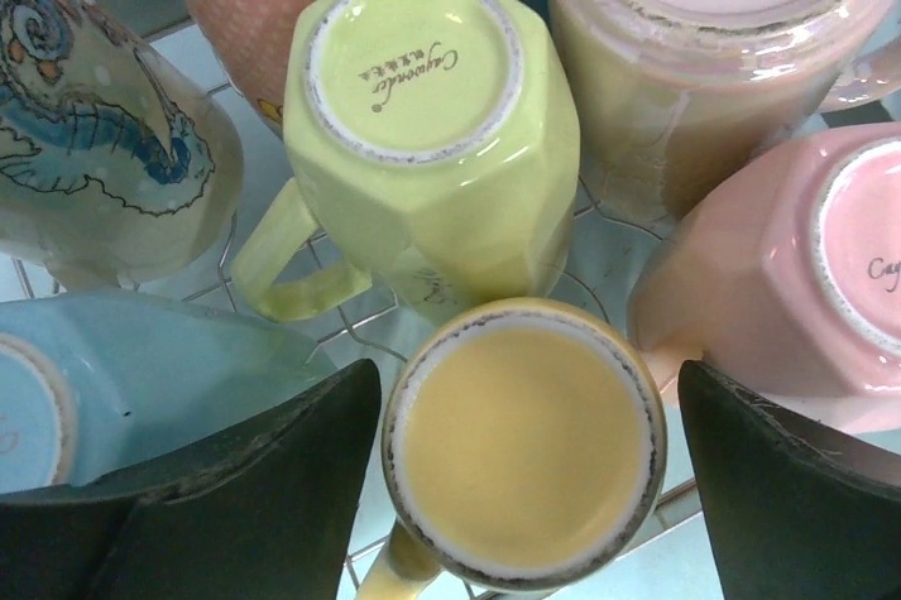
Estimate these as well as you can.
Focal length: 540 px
### Given that the yellow mug at (432, 126) won't move, must the light blue cup go left or right to reach it?
right

### The pink mug at (849, 278) is where the yellow mug at (432, 126) has to end up. Which way does it move, left or right?
right

### When the light blue cup is moved to the yellow mug at (432, 126), is the motion up or down in the image?
up

